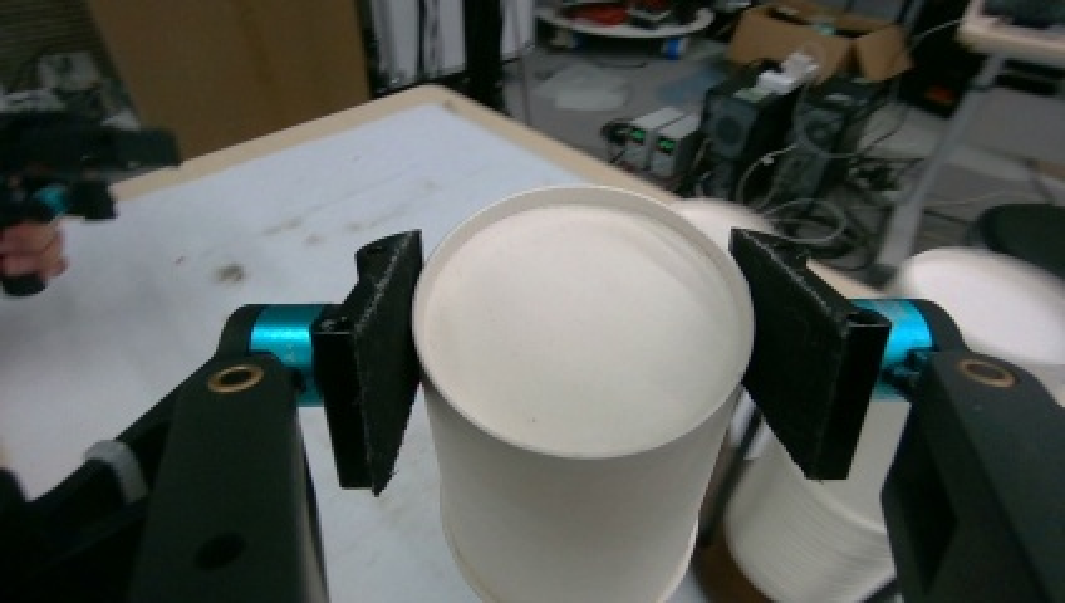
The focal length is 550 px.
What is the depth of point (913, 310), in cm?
8.1
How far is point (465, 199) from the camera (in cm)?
55.3
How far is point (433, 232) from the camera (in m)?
0.509
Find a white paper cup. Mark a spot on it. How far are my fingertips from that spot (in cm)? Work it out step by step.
Where the fingertips would meet: at (574, 332), depth ≈ 11.2 cm
White paper cup: at (586, 330), depth ≈ 9.1 cm
Forward = object depth - fingertip depth = 9.1 - 11.2 = -2.1 cm
Right of the fingertips ≈ 0.0 cm
Down from the fingertips ≈ -0.2 cm
Total distance = sqrt(forward^2 + right^2 + down^2) = sqrt((-2.1)^2 + 0.0^2 + (-0.2)^2) = 2.1 cm
